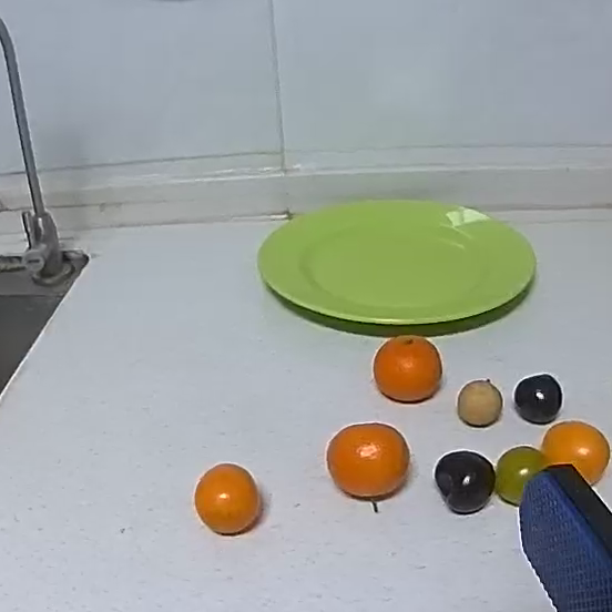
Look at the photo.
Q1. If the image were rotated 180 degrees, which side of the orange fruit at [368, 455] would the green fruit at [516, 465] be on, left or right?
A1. Left.

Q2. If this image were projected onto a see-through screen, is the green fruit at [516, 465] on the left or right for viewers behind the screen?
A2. Left.

